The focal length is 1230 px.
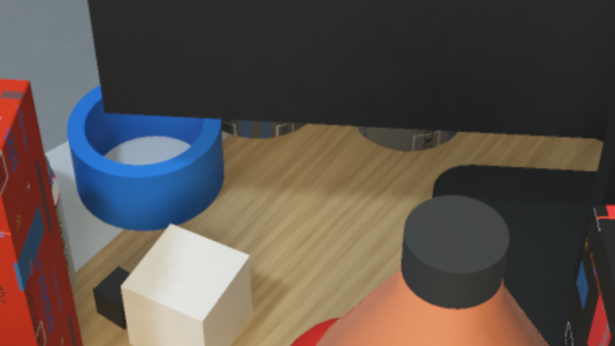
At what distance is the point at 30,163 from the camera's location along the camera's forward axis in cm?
57.5

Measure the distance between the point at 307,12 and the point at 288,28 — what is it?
0.57 inches

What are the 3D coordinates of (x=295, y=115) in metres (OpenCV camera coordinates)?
(-0.007, -0.031, 0.665)

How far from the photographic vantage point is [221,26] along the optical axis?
62.5 cm

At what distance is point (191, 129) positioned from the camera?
81.7 centimetres

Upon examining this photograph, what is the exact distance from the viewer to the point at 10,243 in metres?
0.56

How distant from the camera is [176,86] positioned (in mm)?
657

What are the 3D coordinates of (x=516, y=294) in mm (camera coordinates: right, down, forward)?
(121, 70, 727)

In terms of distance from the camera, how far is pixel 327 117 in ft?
2.18

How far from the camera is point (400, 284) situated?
368 millimetres

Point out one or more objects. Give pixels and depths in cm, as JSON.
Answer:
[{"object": "block", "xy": [187, 300], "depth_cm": 66.9}]

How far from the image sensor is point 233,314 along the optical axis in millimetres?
700
